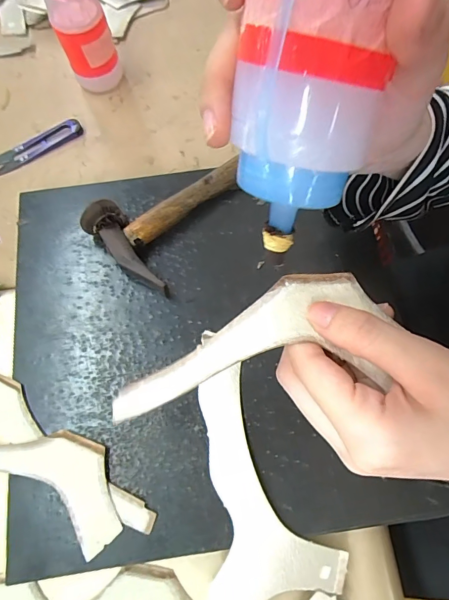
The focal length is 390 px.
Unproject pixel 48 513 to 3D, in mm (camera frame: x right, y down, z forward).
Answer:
(-117, 142, 267)

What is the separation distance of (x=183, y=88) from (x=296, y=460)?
0.379 meters

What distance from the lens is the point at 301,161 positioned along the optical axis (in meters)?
0.134

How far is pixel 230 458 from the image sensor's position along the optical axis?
0.273m

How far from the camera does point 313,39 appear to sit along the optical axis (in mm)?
114

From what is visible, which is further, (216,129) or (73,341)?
(73,341)

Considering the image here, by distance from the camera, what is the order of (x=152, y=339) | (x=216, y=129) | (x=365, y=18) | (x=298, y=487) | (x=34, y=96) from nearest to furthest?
1. (x=365, y=18)
2. (x=216, y=129)
3. (x=298, y=487)
4. (x=152, y=339)
5. (x=34, y=96)

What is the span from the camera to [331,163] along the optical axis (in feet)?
0.447

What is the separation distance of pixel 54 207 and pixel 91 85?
16.1 cm

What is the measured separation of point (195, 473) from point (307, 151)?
0.744ft

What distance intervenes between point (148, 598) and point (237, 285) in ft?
0.745

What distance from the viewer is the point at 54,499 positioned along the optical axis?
27.0 centimetres

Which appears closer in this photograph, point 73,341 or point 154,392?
point 154,392

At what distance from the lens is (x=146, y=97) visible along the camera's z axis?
416 millimetres

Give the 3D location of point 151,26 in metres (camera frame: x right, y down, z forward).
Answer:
(-0.083, -0.312, 0.453)

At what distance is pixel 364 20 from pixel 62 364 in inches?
11.15

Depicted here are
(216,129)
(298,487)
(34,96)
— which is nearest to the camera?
(216,129)

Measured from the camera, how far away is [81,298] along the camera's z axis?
1.054 ft

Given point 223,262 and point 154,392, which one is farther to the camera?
point 223,262

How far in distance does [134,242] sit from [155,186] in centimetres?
6.7

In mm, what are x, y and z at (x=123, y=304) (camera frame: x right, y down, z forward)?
(-80, 3, 319)

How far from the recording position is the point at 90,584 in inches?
10.66

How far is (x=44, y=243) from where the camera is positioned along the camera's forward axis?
33.9 centimetres
